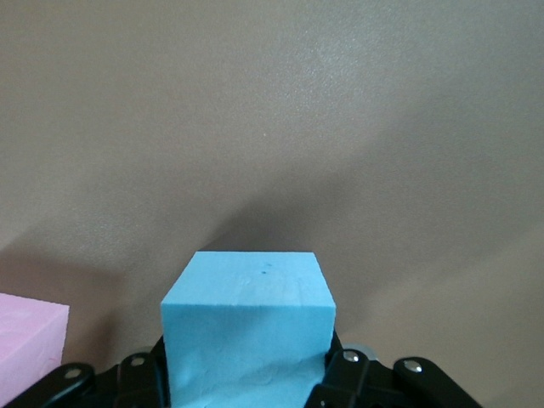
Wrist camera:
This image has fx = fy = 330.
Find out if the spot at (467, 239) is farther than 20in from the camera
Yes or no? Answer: no
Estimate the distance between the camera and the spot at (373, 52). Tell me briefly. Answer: 6.2in or so.
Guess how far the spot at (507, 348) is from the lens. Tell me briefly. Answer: 7.3in from the camera.
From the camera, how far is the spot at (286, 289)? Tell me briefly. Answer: Somewhere near 5.1in.
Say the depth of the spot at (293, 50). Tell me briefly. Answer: It's roughly 6.1in from the lens.
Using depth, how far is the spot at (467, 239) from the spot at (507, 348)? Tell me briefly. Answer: Around 2.8in.
